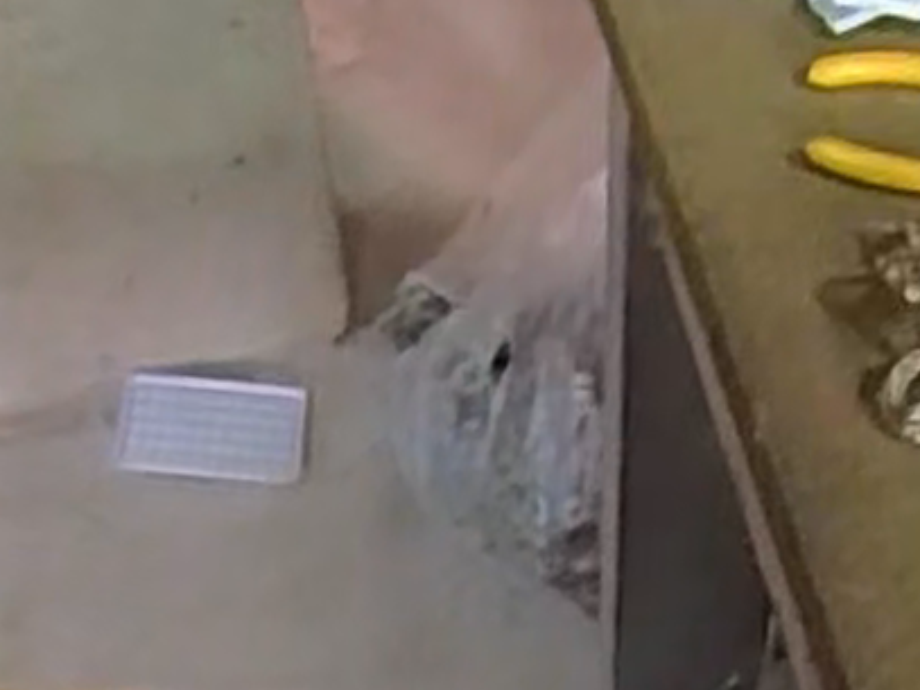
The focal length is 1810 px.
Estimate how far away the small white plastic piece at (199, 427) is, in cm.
130.5
